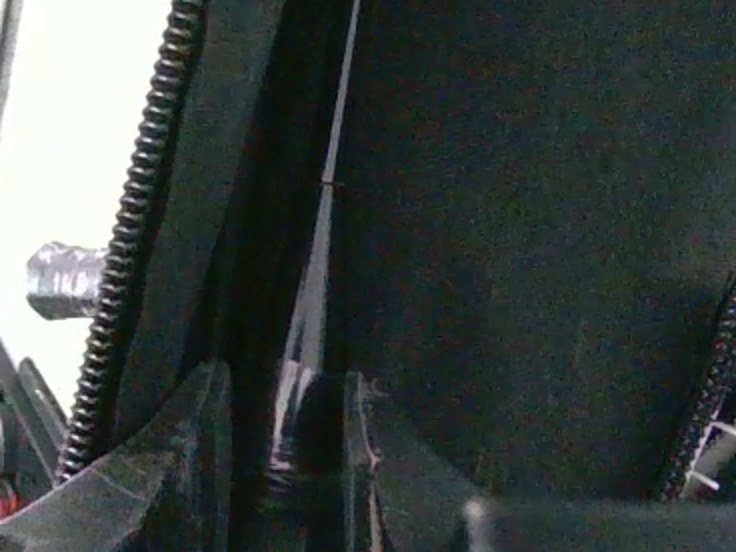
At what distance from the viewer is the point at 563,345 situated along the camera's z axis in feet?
0.500

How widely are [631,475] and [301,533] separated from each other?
7.2 centimetres

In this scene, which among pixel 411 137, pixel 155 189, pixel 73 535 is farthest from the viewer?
pixel 411 137

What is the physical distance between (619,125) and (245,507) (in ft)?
0.277

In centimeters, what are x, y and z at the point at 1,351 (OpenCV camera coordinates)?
(-19.7, 4.0, 45.5)

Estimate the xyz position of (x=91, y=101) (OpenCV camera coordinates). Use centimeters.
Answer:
(-12.9, -8.1, 39.8)

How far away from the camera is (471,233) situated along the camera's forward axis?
13.7 centimetres

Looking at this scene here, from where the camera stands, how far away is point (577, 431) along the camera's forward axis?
0.159m

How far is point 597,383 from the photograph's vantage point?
15.8cm

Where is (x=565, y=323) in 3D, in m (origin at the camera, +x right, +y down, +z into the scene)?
(0.034, 0.008, 0.151)

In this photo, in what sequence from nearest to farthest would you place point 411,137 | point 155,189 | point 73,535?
1. point 73,535
2. point 155,189
3. point 411,137

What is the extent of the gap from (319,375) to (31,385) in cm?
33.9

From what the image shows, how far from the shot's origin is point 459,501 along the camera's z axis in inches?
3.47

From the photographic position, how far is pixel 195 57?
0.102 m

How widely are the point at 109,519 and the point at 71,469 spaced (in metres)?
0.036

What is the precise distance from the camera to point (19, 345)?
443mm

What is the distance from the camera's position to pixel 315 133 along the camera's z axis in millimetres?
121

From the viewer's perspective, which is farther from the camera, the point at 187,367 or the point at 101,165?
the point at 101,165

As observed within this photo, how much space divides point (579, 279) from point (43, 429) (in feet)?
1.081

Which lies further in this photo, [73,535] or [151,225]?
[151,225]

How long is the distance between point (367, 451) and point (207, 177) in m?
0.039

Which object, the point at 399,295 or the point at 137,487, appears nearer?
the point at 137,487

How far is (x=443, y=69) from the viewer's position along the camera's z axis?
0.128m
